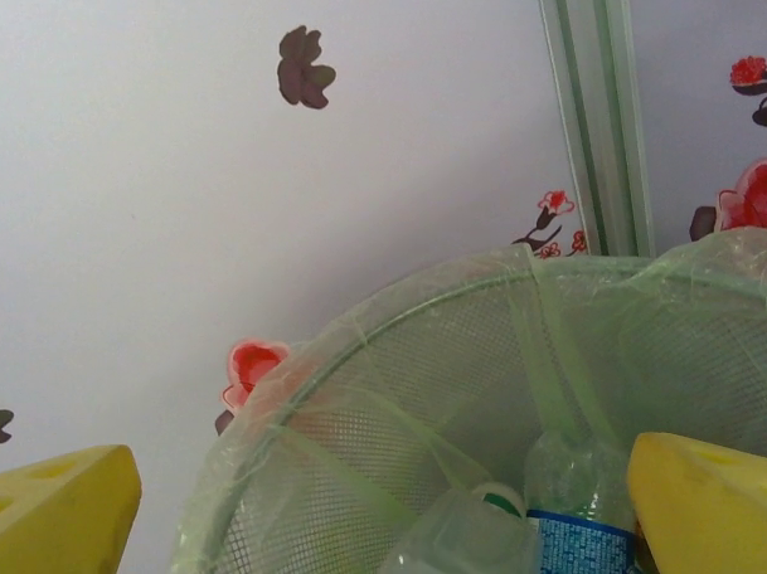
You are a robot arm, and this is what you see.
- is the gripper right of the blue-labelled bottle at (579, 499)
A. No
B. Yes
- A.
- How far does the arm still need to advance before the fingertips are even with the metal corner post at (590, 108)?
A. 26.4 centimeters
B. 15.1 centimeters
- A.
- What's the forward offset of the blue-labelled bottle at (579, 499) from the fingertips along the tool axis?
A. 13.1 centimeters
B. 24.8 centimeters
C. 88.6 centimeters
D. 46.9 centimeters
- A.
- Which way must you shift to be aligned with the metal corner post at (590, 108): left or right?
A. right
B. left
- A.
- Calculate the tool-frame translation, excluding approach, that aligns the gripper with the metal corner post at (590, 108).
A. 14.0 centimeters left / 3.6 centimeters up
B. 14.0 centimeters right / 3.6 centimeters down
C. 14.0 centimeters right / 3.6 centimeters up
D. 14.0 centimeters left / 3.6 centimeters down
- C.
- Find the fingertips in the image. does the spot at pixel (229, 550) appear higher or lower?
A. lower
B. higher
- A.
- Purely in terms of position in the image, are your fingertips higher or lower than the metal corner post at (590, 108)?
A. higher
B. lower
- B.
